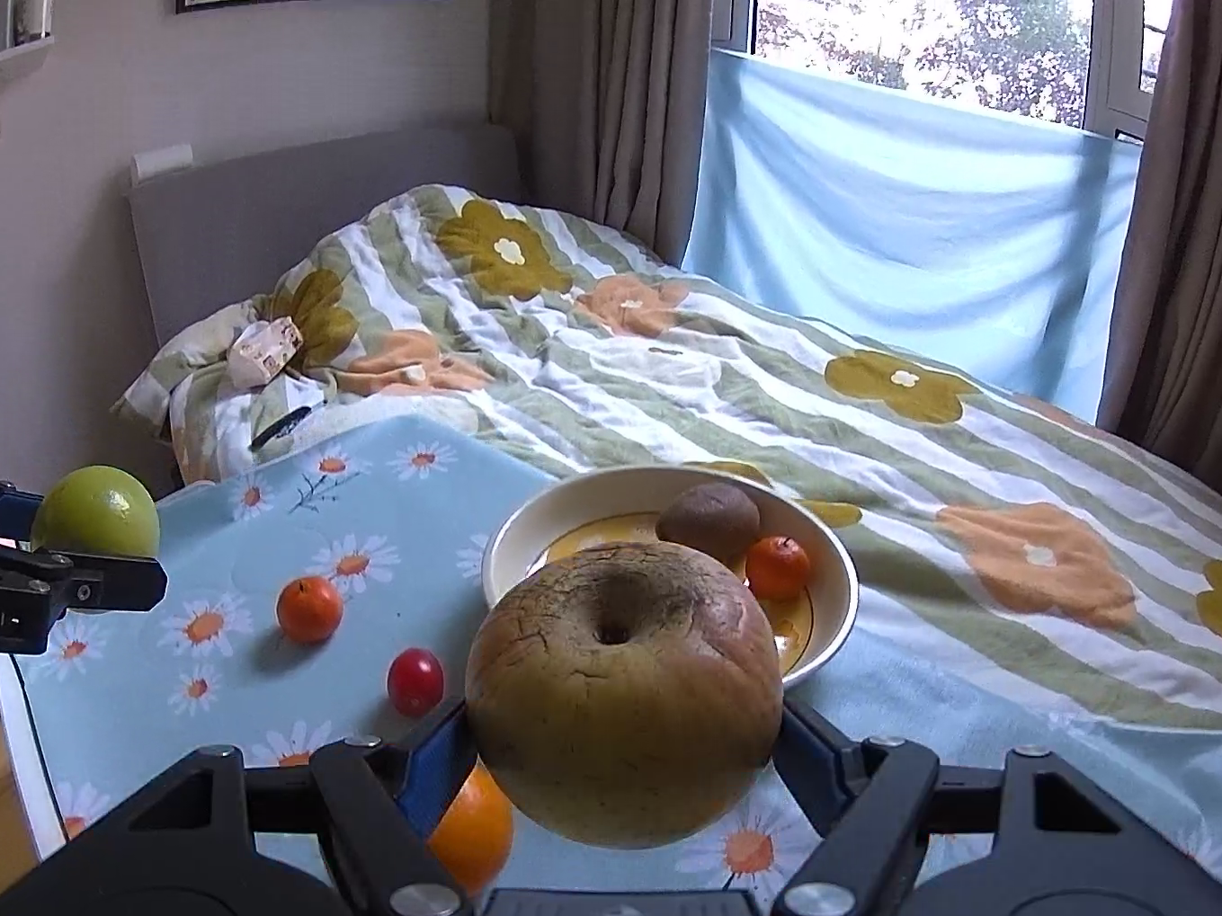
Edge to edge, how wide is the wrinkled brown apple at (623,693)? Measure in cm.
5.8 cm, roughly.
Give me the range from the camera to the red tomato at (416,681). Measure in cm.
Around 29.8 cm.
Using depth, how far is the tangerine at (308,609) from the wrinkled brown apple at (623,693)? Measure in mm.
It's about 277 mm.
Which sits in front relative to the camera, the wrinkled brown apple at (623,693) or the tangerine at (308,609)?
That's the wrinkled brown apple.
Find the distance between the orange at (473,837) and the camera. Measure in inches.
I'd say 8.6 in.
